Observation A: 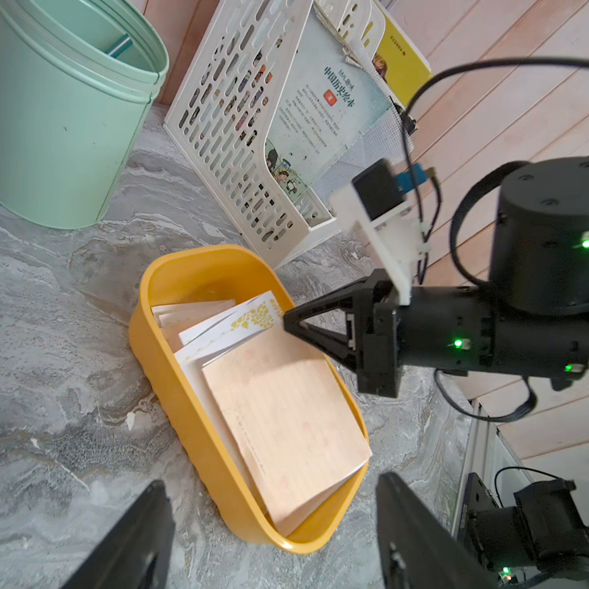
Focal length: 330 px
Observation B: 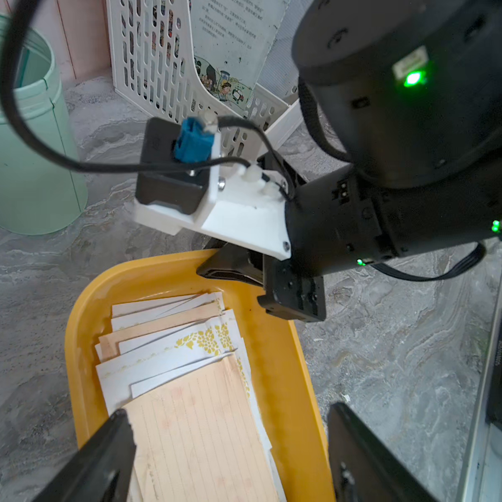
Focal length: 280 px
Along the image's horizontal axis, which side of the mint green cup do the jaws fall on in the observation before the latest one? right
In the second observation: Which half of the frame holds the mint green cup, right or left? left
